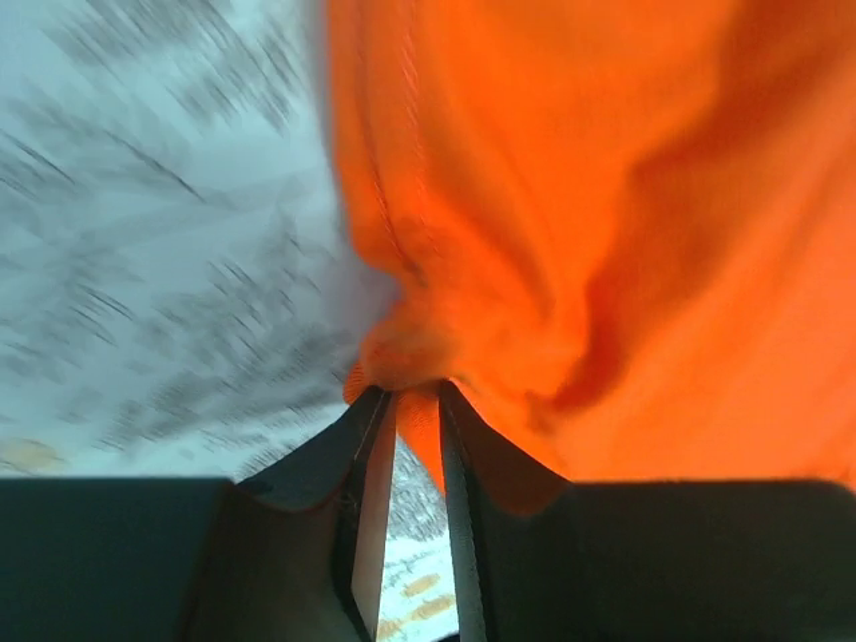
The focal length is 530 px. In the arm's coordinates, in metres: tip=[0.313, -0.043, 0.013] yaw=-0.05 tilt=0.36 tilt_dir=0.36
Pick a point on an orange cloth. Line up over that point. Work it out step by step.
Orange cloth: at (602, 193)
Going straight down, the gripper lands at: (412, 389)
Error right in the picture ≈ 0.051 m
Error up in the picture ≈ 0.052 m
Picture right, in the arm's axes = (cos(yaw), sin(yaw)) = (cos(-0.05), sin(-0.05)) = (0.999, -0.050)
Picture up, in the arm's axes = (-sin(yaw), cos(yaw)) = (0.050, 0.999)
Move = error right × picture right + error up × picture up = 0.051 × (0.999, -0.050) + 0.052 × (0.050, 0.999) = (0.054, 0.049) m
New position = tip + move = (0.313, -0.043) + (0.054, 0.049) = (0.367, 0.006) m
Distance to move = √(0.054² + 0.049²) = 0.073 m
Lined up to begin with (within 0.02 m)? 0.073 ≥ 0.02, so no
